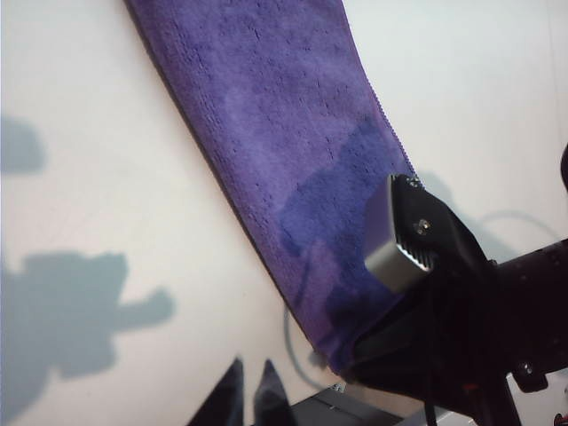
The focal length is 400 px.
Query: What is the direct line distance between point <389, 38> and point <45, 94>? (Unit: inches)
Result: 10.0 inches
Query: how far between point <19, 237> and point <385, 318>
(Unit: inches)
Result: 8.3 inches
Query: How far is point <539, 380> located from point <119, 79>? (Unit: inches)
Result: 10.4 inches
